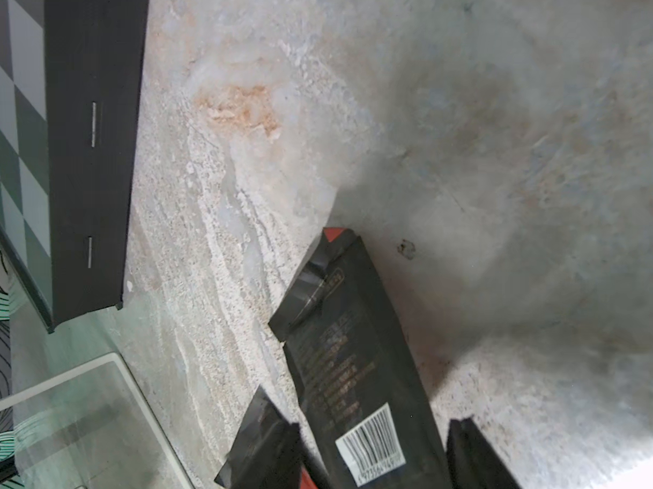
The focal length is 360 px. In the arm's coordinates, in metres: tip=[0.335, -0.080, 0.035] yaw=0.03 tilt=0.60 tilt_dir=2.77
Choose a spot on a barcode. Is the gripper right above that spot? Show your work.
Barcode: at (371, 446)
Going straight down, the gripper lands at: (385, 417)
Gap right in the picture ≈ -0.004 m
Gap up in the picture ≈ -0.011 m
Picture right, in the arm's axes = (cos(yaw), sin(yaw)) = (cos(0.03), sin(0.03)) = (1.000, 0.030)
Picture up, in the arm's axes = (-sin(yaw), cos(yaw)) = (-0.030, 1.000)
Move = gap right × picture right + gap up × picture up = -0.004 × (1.000, 0.030) + (-0.011) × (-0.030, 1.000) = (-0.004, -0.011) m
Goal = tip + move = (0.335, -0.080) + (-0.004, -0.011) = (0.331, -0.091) m
Distance to move = √((-0.004)² + (-0.011)²) = 0.012 m
Lined up (within 0.02 m)? 0.012 < 0.02, so yes
